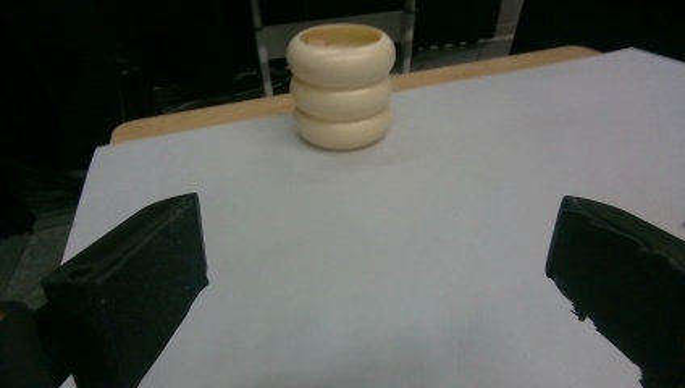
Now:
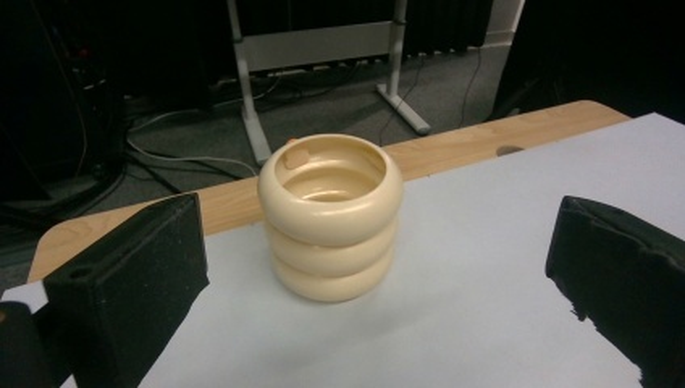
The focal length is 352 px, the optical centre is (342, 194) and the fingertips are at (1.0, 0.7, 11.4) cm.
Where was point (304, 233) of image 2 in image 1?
[319, 74]
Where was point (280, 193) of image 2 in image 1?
[303, 47]
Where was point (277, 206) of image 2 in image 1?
[300, 57]
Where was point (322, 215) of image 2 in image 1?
[333, 61]
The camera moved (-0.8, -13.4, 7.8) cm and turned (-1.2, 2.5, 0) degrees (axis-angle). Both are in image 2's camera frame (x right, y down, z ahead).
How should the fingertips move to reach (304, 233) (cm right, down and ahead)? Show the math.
Same point in image 1: (319, 74)
Lens distortion: small
Without the rotation = (319, 74) rotated by (1.2, -2.5, 0) degrees = (303, 65)
Disparity in y = 65 - 233 = -168 px
Pixels from centre = 65 - 194 = -129 px
Depth = (focal length * move down - pixels from centre * move ahead) / disparity = (352 * (-13.4) - (-129) * 7.8) / (-168) = (-4716.8 - (-1006.2)) / (-168) = -3710.6 / (-168) = 22.1 cm
Right of the camera = (x - centre x) * depth / focal length = (304 - 342) * 22.1 / 352 = -2.4 cm
Down from the camera = (y - centre y) * depth / focal length = (233 - 194) * 22.1 / 352 = 2.4 cm
From the fingertips = (right, down, depth) - fingertips = (-2.4, 2.4, 22.1) - (1.0, 0.7, 11.4) = (-3.4, 1.7, 10.7) cm
Would the fingertips close on that exact spot? no
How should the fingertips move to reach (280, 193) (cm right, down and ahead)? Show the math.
Same point in image 1: (303, 47)
Lens distortion: small
Without the rotation = (303, 47) rotated by (1.2, -2.5, 0) degrees = (287, 37)
Disparity in y = 37 - 193 = -156 px
Pixels from centre = 37 - 194 = -157 px
Depth = (focal length * move down - pixels from centre * move ahead) / disparity = (352 * (-13.4) - (-157) * 7.8) / (-156) = (-4716.8 - (-1224.6)) / (-156) = -3492.2 / (-156) = 22.4 cm
Right of the camera = (x - centre x) * depth / focal length = (280 - 342) * 22.4 / 352 = -3.9 cm
Down from the camera = (y - centre y) * depth / focal length = (193 - 194) * 22.4 / 352 = -0.1 cm
From the fingertips = (right, down, depth) - fingertips = (-3.9, -0.1, 22.4) - (1.0, 0.7, 11.4) = (-4.9, -0.8, 11.0) cm
Would the fingertips close on that exact spot? no
